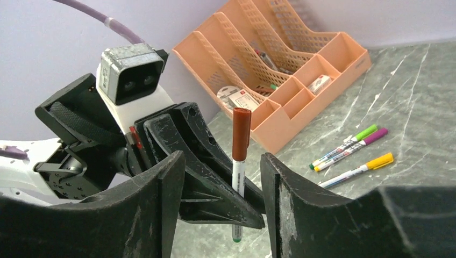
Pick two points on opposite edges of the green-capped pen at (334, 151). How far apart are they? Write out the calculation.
Actual size ~ 14.0 cm
Edge pixels: (310, 167), (376, 126)
Size in pixels = sqrt((376 - 310)**2 + (167 - 126)**2) = 78 px
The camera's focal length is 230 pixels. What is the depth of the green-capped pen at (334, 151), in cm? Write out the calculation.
Distance = focal length * actual size / size in pixels = 230 * 14.0 / 78 = 41.3 cm
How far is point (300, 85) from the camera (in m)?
0.543
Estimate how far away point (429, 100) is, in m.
0.403
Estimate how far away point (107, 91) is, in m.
0.184
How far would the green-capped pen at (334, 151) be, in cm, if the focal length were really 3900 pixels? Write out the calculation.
Distance = focal length * actual size / size in pixels = 3900 * 14.0 / 78 = 700.0 cm
